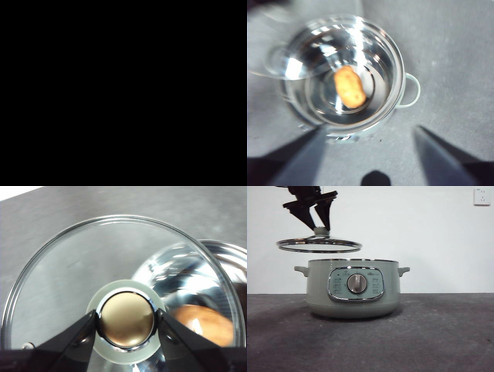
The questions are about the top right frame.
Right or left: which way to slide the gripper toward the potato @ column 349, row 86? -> Left.
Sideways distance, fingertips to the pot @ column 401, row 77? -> Right by 53 mm.
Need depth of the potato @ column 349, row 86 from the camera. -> 348 mm.
